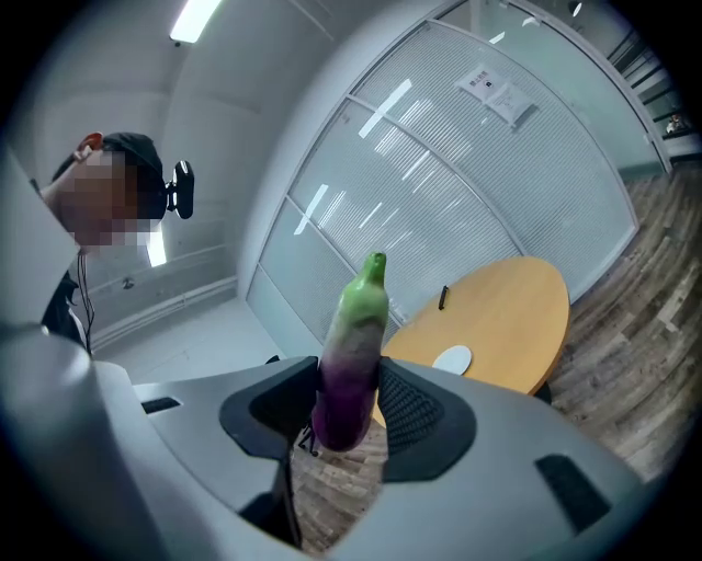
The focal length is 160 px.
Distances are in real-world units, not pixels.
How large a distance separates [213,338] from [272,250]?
193.1cm

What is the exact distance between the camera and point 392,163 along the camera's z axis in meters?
1.05

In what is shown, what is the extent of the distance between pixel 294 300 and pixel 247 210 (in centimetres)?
144.5

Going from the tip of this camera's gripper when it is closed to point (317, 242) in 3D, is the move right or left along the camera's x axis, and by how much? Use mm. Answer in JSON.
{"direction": "left", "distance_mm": 318}

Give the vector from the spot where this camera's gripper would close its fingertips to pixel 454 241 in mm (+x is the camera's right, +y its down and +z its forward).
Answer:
(727, -307, 911)

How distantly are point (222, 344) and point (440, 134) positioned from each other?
377.9 cm

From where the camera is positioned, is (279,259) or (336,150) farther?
(279,259)

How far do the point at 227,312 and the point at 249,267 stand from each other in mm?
1091

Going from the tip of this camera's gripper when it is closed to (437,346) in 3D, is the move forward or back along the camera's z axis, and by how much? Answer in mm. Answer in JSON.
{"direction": "forward", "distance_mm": 528}

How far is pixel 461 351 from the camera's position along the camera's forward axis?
0.48 m

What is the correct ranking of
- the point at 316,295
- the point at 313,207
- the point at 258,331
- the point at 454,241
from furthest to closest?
the point at 258,331 → the point at 316,295 → the point at 313,207 → the point at 454,241

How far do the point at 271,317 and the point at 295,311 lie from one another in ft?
2.31

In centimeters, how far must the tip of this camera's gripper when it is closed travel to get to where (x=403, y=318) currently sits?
102.4

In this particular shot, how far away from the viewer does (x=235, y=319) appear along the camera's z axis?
2.65 metres

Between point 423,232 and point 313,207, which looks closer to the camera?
point 423,232

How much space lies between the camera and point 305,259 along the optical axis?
1.76m

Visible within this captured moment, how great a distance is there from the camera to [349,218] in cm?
136.3

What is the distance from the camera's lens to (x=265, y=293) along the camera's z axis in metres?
2.38

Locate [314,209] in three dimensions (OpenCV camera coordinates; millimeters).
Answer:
(-345, -661, 1507)

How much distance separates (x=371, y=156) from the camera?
1102 mm

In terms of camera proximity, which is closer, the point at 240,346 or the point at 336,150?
the point at 336,150

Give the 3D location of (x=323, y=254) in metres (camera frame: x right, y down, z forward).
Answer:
(-0.270, -0.235, 1.622)

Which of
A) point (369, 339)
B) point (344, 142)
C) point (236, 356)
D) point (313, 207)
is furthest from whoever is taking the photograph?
point (236, 356)

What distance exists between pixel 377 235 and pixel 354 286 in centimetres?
125.6

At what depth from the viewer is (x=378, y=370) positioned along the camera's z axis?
95 mm

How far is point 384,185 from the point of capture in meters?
1.13

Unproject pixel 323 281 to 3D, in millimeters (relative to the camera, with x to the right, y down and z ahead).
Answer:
(-285, 29, 1722)
